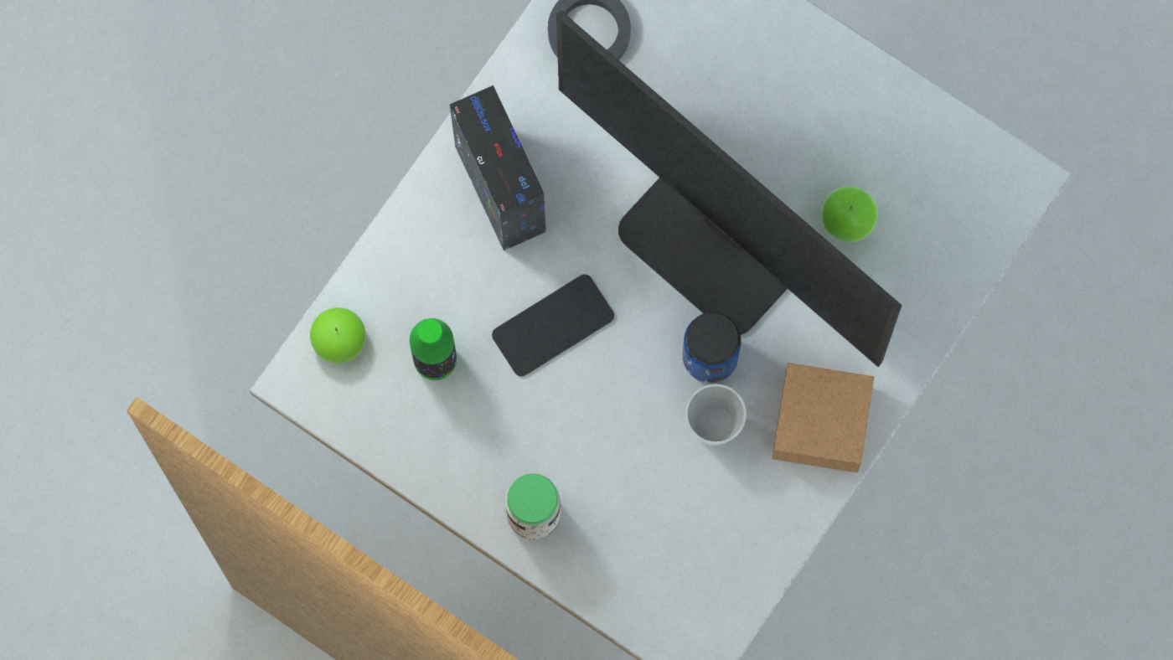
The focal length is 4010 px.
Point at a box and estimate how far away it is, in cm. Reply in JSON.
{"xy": [498, 167], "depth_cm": 497.8}
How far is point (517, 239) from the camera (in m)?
5.141
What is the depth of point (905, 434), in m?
6.015
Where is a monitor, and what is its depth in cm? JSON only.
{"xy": [716, 212], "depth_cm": 502.0}
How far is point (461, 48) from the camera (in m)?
6.143
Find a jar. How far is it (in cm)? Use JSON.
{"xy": [533, 506], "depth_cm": 498.6}
